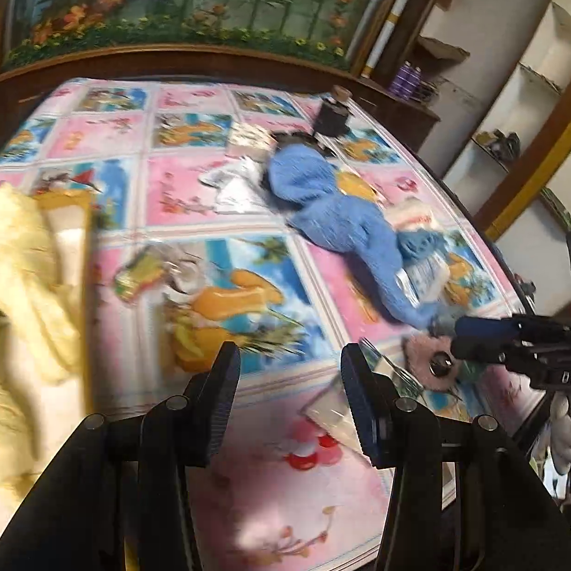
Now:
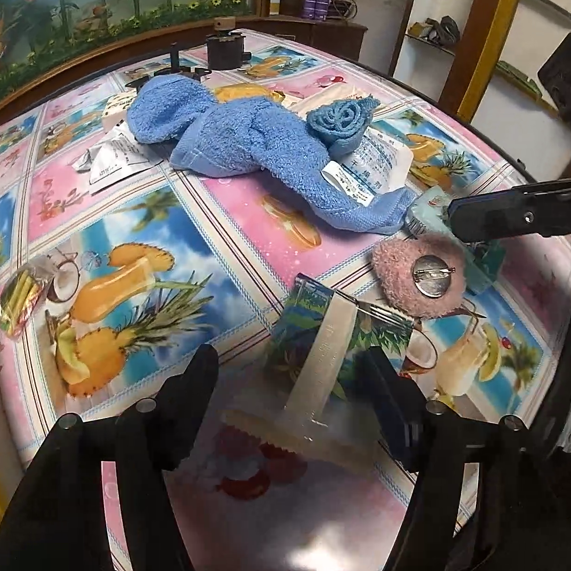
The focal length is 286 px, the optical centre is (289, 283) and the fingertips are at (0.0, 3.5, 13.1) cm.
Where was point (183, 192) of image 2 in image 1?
[293, 247]
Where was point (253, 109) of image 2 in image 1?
[365, 211]
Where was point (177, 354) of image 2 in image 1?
[278, 364]
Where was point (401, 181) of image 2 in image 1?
[436, 293]
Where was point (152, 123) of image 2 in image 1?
[289, 183]
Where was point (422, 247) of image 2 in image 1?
[440, 345]
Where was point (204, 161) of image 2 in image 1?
[318, 233]
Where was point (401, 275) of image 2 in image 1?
[422, 358]
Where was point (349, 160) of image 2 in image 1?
[410, 269]
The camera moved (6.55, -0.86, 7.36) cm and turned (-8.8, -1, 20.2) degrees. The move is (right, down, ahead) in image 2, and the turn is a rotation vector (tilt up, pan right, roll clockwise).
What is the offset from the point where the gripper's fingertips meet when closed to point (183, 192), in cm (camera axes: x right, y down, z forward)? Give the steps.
Match in image 1: (293, 247)
Lens distortion: too large to triangulate
Estimated depth ≈ 18.8 cm
Right of the camera ≈ -7.6 cm
Down from the camera ≈ -6.5 cm
From the fingertips = (right, down, depth) - fingertips = (-7.6, -6.5, 18.8) - (0.0, 3.5, 13.1) = (-7.6, -10.0, 5.7) cm
Between the fingers? no
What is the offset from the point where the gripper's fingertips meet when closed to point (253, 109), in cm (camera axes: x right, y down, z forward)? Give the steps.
Match in image 1: (365, 211)
Lens distortion: too large to triangulate
Estimated depth ≈ 16.4 cm
Right of the camera ≈ -2.4 cm
Down from the camera ≈ -11.6 cm
From the fingertips = (right, down, depth) - fingertips = (-2.4, -11.6, 16.4) - (0.0, 3.5, 13.1) = (-2.4, -15.1, 3.3) cm
Between the fingers? no
